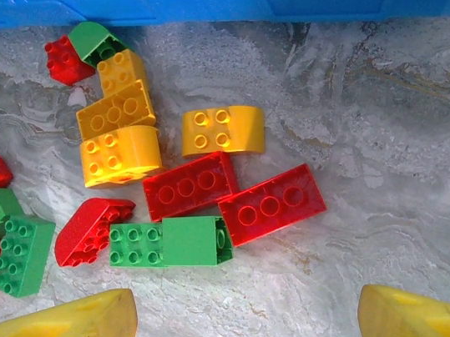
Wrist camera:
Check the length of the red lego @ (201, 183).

About 6.6 centimetres

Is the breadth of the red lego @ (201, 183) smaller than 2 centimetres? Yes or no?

No

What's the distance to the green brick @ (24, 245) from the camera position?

About 26.7 centimetres

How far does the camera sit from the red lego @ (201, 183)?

About 22.3 centimetres

